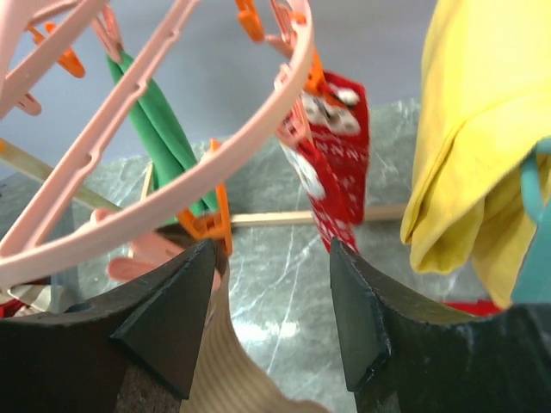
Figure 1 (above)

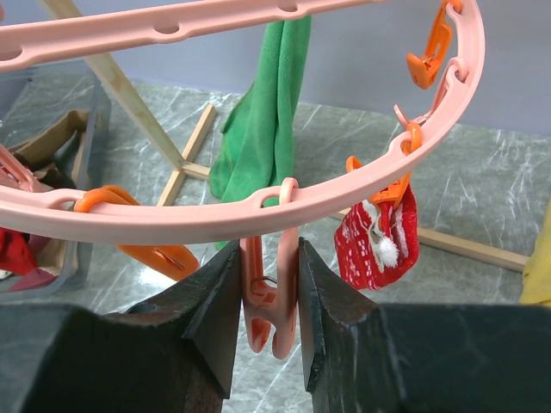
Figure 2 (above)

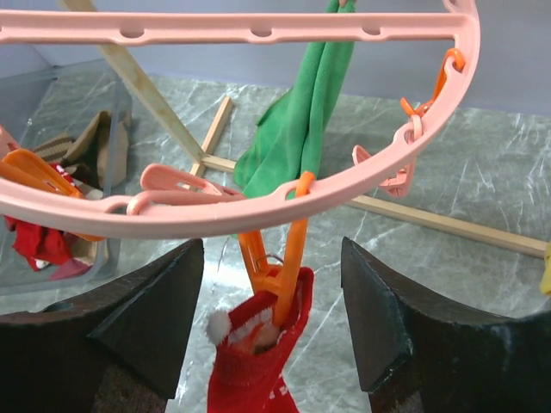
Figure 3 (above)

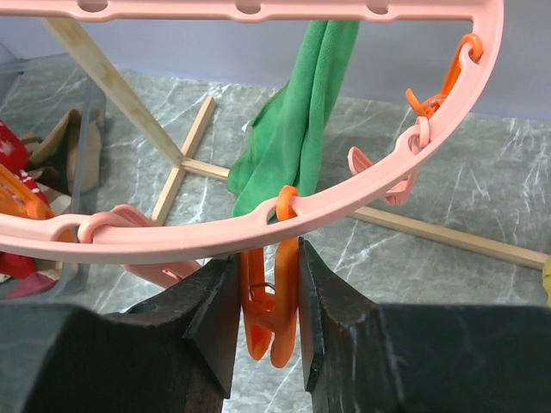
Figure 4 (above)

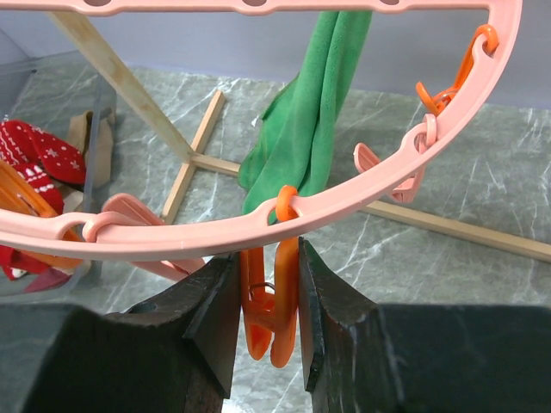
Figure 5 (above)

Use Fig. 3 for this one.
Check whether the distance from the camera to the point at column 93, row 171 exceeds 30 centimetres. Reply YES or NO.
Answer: YES
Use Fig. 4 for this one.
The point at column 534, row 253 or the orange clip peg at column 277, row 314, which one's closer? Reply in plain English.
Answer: It looks like the orange clip peg at column 277, row 314 is nearer.
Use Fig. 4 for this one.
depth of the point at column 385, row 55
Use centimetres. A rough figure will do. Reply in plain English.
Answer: Depth: 50 centimetres.
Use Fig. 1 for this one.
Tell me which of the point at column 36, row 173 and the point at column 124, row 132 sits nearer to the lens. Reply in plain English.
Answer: Should be the point at column 36, row 173.
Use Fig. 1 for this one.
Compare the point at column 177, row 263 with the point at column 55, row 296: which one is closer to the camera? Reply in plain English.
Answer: The point at column 177, row 263 is nearer the lens.
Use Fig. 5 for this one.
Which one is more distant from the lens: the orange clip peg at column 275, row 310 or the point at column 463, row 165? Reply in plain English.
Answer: The more distant is the point at column 463, row 165.
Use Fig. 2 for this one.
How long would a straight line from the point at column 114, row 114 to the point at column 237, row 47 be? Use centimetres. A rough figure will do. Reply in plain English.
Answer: It comes to 29 centimetres.
